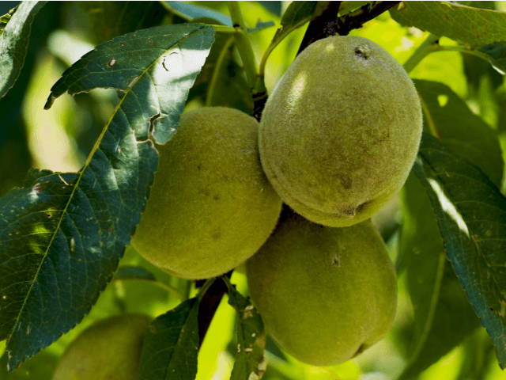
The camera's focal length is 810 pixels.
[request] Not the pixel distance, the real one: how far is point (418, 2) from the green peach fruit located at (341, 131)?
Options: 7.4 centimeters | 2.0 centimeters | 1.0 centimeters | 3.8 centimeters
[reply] 7.4 centimeters
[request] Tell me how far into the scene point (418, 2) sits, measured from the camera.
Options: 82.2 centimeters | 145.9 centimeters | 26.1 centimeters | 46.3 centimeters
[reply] 26.1 centimeters
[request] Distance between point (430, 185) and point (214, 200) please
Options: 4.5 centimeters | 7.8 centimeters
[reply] 7.8 centimeters
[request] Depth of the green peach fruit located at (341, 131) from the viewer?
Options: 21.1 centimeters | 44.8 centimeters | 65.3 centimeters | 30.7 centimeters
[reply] 21.1 centimeters
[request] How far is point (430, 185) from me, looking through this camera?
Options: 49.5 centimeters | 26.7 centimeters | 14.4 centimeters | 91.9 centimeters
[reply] 26.7 centimeters
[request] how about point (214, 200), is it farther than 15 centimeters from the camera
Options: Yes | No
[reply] Yes
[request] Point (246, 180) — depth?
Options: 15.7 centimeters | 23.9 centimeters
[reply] 23.9 centimeters
